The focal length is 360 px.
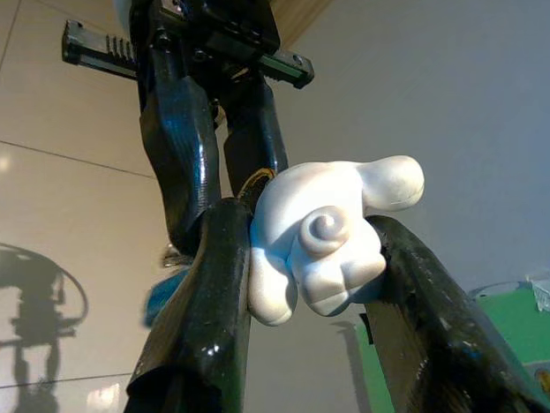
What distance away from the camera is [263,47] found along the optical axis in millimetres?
148

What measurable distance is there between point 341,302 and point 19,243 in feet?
3.198

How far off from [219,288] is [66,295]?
0.944m

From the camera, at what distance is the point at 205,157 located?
0.113m

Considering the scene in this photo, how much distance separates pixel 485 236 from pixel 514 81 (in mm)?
214

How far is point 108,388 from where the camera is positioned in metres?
0.834

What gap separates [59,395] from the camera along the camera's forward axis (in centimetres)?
78.1

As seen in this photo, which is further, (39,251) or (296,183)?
(39,251)

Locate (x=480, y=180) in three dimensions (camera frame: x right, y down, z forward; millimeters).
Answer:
(279, -35, 487)

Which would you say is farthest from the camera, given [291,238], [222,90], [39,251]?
[39,251]

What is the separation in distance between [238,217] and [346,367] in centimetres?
57.3

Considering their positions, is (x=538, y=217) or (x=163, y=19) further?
(x=538, y=217)

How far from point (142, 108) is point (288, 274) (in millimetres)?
86

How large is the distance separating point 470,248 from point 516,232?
57 mm

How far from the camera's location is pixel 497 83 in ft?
1.637

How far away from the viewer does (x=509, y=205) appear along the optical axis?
0.451m

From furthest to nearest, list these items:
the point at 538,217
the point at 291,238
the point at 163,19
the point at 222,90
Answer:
the point at 538,217 → the point at 222,90 → the point at 163,19 → the point at 291,238

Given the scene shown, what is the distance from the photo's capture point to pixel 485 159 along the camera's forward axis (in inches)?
19.18

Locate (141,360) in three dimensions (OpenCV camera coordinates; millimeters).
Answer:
(-23, 26, 62)

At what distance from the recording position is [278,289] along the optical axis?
82 mm

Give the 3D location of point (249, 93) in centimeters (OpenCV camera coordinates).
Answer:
(-1.2, -5.1, 16.2)

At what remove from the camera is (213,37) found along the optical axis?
135mm
